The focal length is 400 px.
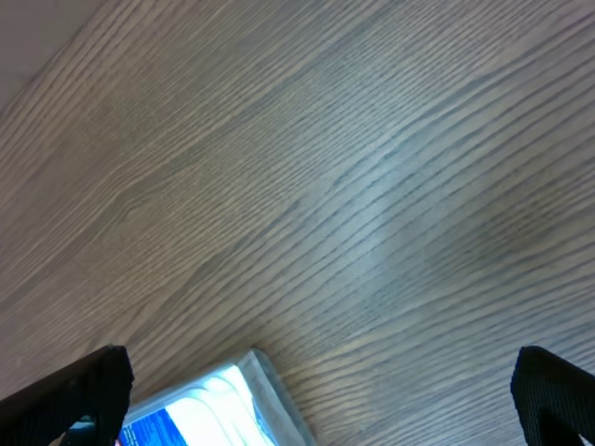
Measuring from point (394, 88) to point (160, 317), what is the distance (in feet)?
0.982

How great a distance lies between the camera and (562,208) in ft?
0.894

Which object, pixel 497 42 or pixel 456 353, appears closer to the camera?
pixel 497 42

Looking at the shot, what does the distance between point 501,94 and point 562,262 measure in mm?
127

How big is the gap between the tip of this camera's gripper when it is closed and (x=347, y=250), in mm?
236

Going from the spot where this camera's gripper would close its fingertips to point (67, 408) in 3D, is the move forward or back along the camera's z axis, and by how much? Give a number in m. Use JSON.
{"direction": "back", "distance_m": 0.020}

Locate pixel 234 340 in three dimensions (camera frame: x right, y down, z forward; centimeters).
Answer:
(-5.7, 10.8, 37.2)

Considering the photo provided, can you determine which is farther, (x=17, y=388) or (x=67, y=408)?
(x=17, y=388)

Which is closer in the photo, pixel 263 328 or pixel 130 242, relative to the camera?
pixel 263 328

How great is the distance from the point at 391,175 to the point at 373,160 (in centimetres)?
1.8

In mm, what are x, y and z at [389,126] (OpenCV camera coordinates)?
(71, -74, 305)

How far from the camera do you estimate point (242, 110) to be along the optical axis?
0.344 meters

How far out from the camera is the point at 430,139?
0.297 meters

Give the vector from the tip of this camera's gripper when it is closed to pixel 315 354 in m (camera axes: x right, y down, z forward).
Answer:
(0.012, 0.080, 0.253)

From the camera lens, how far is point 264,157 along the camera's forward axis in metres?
0.342

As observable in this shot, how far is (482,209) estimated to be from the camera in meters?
0.290

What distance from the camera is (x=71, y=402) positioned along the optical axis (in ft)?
0.249

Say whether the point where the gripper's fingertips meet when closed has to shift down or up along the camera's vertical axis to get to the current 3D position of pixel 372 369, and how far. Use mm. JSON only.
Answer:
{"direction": "down", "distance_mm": 88}

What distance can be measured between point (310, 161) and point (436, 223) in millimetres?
111

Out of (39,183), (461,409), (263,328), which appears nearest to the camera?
(461,409)

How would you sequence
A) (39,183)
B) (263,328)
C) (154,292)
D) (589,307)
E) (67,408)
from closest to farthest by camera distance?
1. (67,408)
2. (589,307)
3. (263,328)
4. (154,292)
5. (39,183)

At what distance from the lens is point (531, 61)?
269mm

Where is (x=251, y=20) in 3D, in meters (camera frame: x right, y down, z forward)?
(-0.038, -0.167, 0.332)

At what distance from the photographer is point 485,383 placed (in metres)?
0.303

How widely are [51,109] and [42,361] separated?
0.273m

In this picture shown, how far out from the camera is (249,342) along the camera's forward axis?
368mm

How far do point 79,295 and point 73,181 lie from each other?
0.118 m
